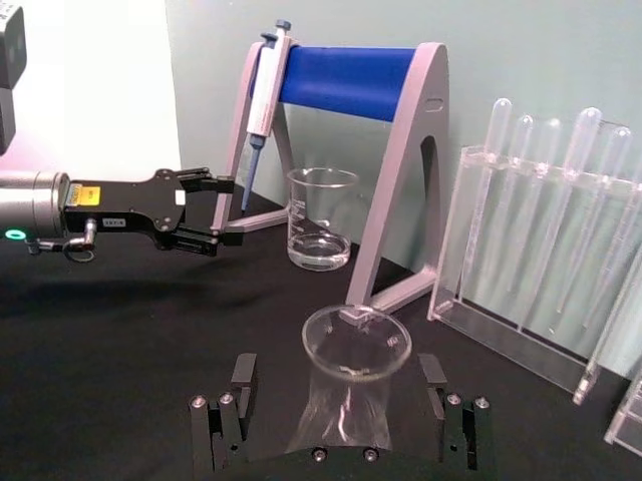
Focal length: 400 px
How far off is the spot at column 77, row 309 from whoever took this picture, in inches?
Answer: About 16 in.
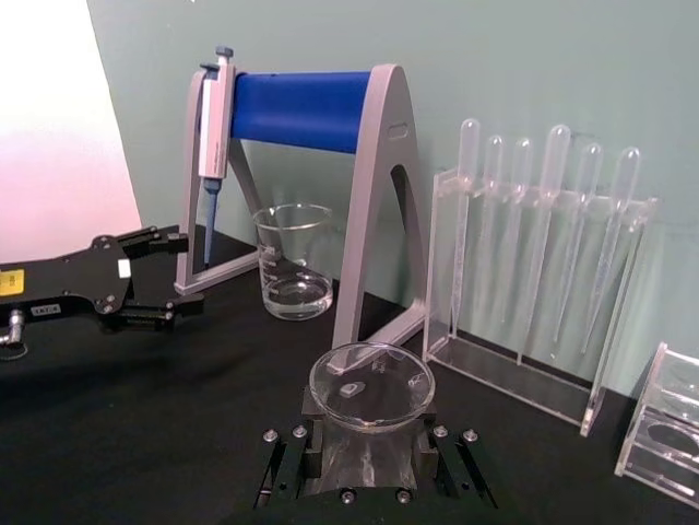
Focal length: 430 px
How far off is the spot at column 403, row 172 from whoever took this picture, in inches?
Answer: About 15 in.
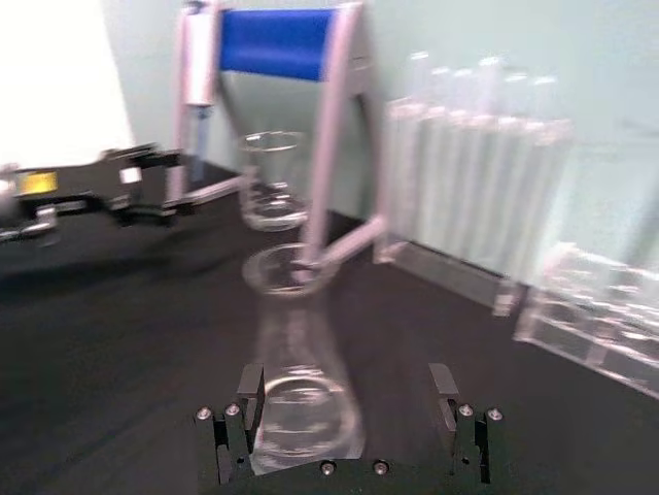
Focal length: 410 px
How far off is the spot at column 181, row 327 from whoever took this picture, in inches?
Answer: About 16 in.
